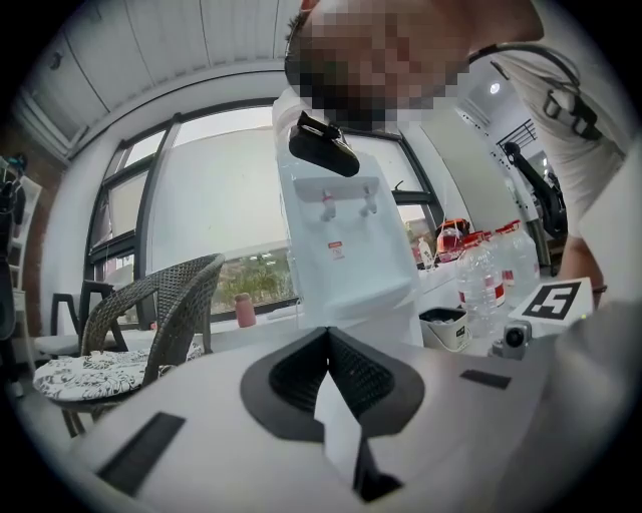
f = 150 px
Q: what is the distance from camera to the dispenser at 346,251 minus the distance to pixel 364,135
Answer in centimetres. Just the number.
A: -96.5
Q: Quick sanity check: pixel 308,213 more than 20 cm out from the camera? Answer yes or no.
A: yes
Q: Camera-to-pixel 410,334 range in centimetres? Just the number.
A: 36.4
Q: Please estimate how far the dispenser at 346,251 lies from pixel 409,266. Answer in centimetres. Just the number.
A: 16.8
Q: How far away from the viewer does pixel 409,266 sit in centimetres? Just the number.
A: 35.4
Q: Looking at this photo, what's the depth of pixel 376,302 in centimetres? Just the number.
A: 29.4
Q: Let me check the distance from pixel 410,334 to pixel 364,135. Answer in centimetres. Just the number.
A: 177.9
